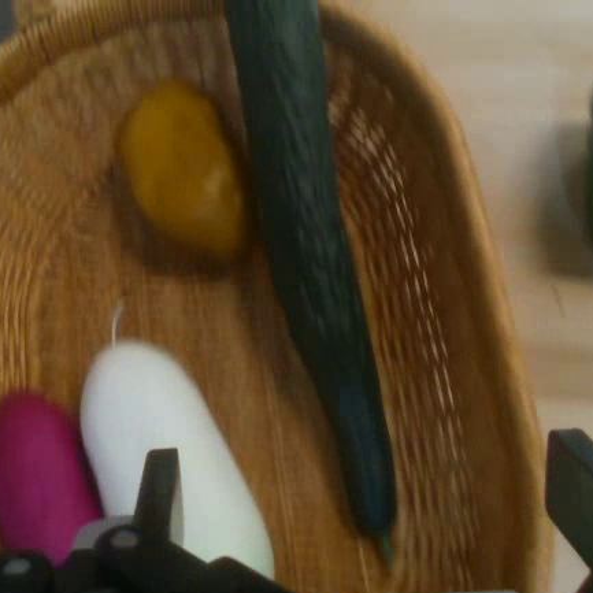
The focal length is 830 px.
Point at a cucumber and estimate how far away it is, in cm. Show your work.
Pixel: (273, 33)
Edges: (274, 285), (353, 271)
Size in the image = √((353 - 274)² + (285 - 271)²) = 80 px
Real size ≈ 3.4 cm
Depth = focal length × real size / size in the image = 830 × 3.4 / 80 = 35.3 cm
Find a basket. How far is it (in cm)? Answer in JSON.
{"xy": [11, 245], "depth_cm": 42.1}
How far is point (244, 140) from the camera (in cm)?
38.9
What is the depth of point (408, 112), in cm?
35.4
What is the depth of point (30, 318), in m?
0.41
